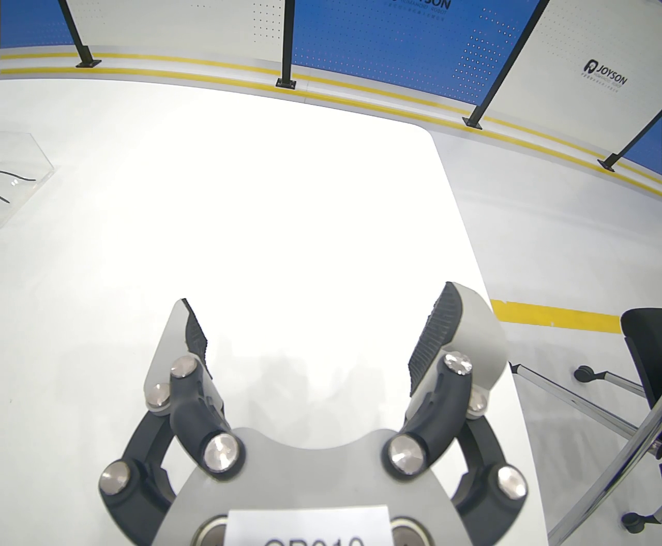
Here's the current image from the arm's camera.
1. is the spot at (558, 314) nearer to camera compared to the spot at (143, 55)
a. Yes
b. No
a. Yes
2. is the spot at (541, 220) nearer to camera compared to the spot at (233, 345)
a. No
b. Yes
a. No
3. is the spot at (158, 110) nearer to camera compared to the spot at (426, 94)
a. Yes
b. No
a. Yes
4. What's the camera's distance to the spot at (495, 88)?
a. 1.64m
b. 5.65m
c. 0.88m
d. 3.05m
a. 1.64m
